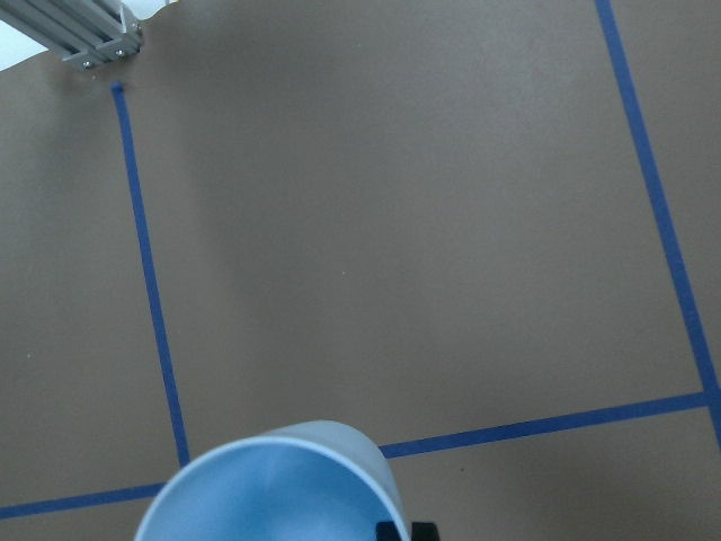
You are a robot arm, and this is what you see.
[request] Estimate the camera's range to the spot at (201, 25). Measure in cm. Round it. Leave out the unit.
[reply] 45
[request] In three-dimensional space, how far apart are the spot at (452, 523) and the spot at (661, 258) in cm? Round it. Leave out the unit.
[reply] 24
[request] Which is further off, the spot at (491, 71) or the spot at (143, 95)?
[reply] spot at (143, 95)
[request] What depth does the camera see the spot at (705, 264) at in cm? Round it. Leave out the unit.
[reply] 36
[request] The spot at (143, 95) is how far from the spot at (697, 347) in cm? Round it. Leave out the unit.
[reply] 48
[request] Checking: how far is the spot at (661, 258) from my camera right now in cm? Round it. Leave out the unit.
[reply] 36
